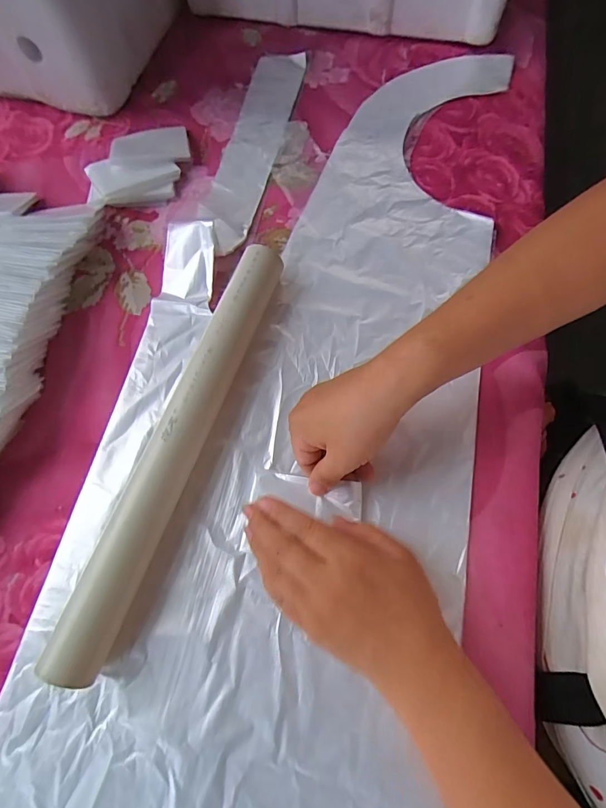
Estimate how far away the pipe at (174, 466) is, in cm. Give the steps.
Edges: (275, 250), (59, 687)
True size ~ 38.9 cm
Apparent size = sqrt((275 - 59)**2 + (687 - 250)**2) = 487 px
Focal length ~ 410 px
Distance from the camera = focal length * true size / apparent size = 410 * 38.9 / 487 = 32.7 cm
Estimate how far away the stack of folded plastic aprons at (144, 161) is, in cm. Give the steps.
Edges: (84, 170), (180, 170)
True size ~ 10.5 cm
Apparent size = 180 - 84 = 96 px
Distance from the camera = focal length * true size / apparent size = 410 * 10.5 / 96 = 44.8 cm
